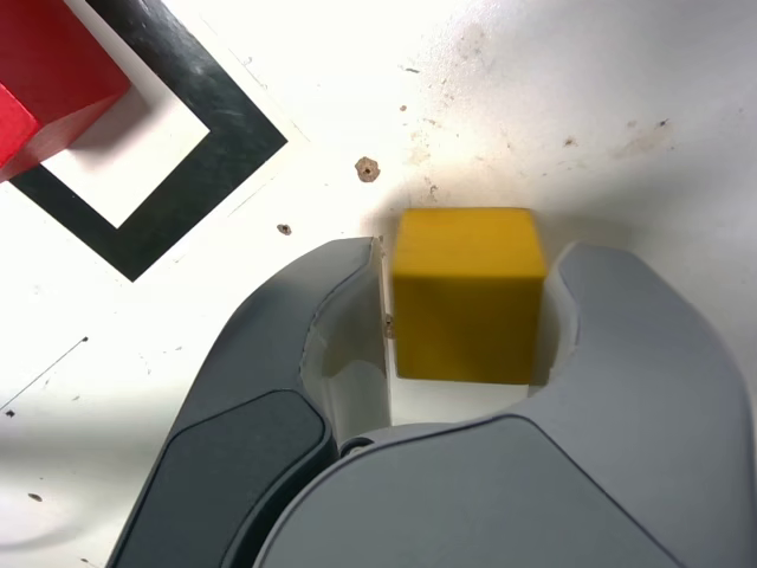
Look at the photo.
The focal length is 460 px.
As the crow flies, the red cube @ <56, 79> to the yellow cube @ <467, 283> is 12.0 cm.
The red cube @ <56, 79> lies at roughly 12.1 cm from the camera.
